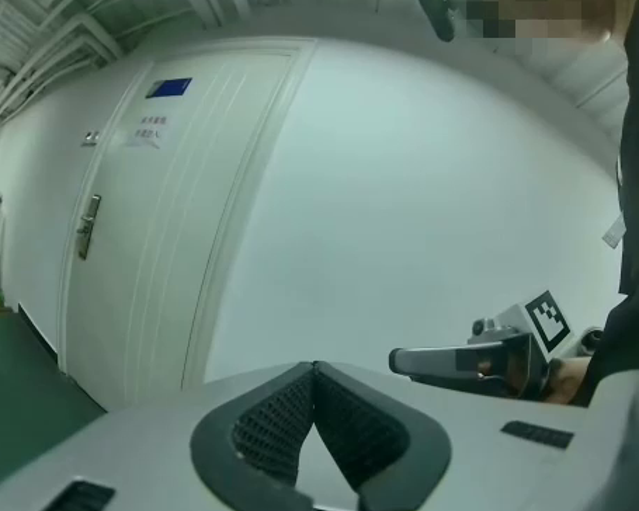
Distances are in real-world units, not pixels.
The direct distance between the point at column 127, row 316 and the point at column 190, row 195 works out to 24.7 inches.
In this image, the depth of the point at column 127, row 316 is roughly 29.1 inches.
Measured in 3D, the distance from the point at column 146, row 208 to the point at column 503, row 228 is 59.3 inches.
